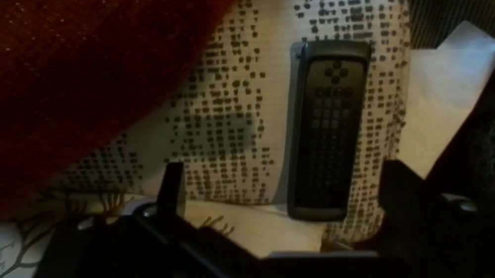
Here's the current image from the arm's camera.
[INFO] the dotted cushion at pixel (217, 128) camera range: 31.8 cm
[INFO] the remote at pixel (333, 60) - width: 5.4 cm
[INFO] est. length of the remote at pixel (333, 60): 15.9 cm
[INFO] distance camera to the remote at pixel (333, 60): 28.4 cm
